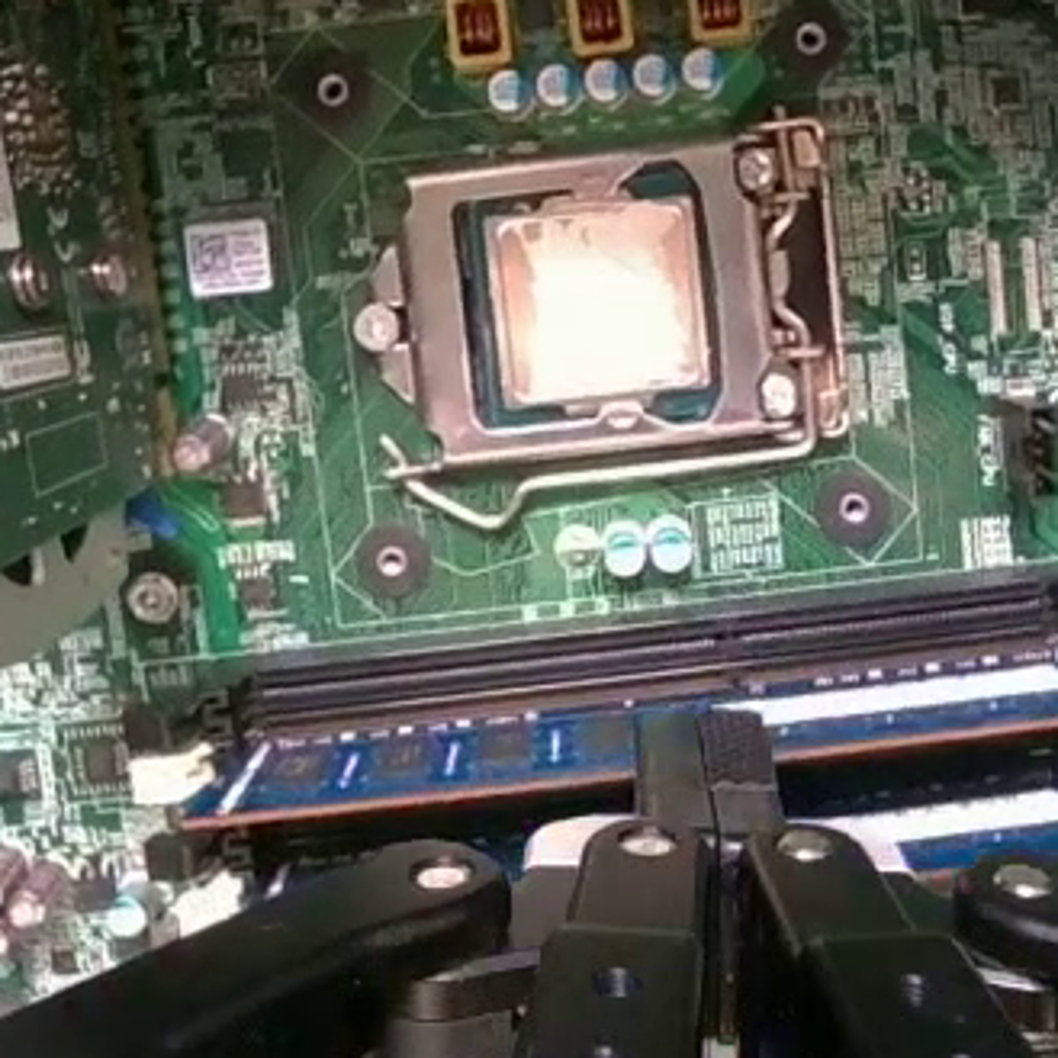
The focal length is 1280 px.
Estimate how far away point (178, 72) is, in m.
0.199
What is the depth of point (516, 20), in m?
0.198
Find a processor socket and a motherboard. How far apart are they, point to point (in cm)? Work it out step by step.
Processor socket: pixel (631, 303), depth ≈ 19.8 cm
Motherboard: pixel (410, 114), depth ≈ 19.9 cm
Difference in the image plane ≈ 4.6 cm
Depth difference = 19.9 − 19.8 = 0.1 cm
Distance = √(difference in the image plane² + depth difference²) = √(4.6² + 0.1²) = 4.6 cm
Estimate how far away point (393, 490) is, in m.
0.205
